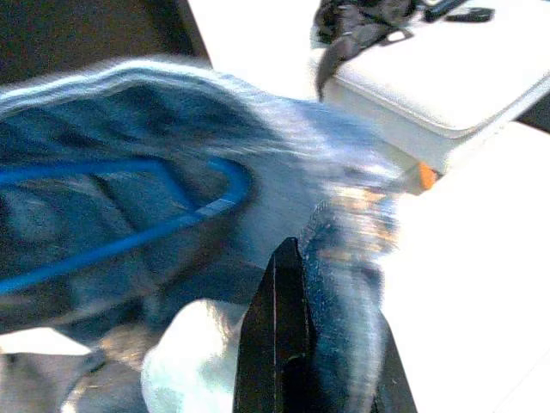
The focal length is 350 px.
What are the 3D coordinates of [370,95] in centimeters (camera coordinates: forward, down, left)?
(90.9, -27.4, -25.0)

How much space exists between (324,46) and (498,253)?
74.4cm

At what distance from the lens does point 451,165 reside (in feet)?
2.969

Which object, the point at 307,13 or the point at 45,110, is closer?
the point at 45,110

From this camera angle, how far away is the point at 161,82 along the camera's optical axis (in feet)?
0.233

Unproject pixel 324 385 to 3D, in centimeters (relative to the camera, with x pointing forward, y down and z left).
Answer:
(6.2, 3.3, -0.9)

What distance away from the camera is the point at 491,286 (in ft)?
2.827

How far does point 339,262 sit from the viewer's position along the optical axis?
68 mm

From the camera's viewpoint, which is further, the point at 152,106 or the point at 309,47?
the point at 309,47

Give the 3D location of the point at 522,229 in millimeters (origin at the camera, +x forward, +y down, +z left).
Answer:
(928, 75, -664)

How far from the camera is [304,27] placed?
1.009 m

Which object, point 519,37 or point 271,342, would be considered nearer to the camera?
point 271,342

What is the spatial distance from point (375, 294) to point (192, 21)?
915mm

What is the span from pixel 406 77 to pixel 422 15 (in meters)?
0.268

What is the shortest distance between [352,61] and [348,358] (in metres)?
0.983

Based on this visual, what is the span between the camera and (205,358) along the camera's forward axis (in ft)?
0.299

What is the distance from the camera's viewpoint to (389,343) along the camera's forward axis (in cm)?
6.7

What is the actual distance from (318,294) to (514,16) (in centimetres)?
115.0

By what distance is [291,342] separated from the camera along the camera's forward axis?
0.065m

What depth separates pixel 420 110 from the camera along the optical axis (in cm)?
80.9
